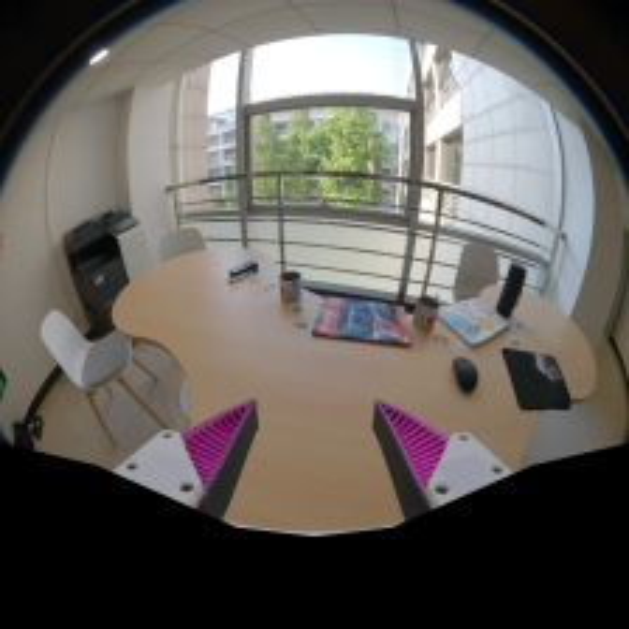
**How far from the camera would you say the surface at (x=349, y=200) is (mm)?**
1818 millimetres

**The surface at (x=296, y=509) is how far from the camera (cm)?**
30.1 centimetres

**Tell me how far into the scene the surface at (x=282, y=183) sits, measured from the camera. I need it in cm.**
184.4 centimetres

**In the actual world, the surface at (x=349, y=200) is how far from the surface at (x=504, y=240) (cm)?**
144.2 centimetres

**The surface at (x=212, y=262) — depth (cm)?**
114.1 centimetres

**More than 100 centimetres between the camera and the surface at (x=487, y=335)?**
No

